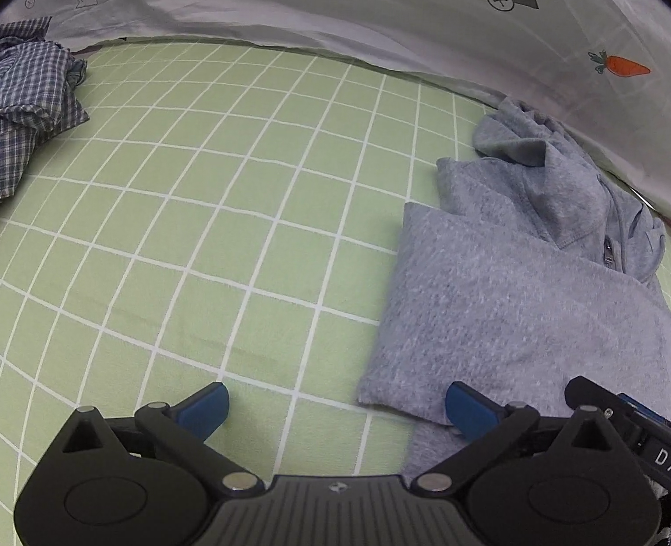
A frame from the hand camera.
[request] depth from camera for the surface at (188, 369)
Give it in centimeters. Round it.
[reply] Approx. 15cm
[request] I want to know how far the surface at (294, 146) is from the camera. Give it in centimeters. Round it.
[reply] Approx. 23cm
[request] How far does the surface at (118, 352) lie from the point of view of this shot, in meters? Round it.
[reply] Approx. 0.14m
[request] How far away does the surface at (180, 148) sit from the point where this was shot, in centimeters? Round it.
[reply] Approx. 21cm
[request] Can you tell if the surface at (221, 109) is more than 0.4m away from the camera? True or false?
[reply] False
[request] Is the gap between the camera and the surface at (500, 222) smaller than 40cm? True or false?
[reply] True
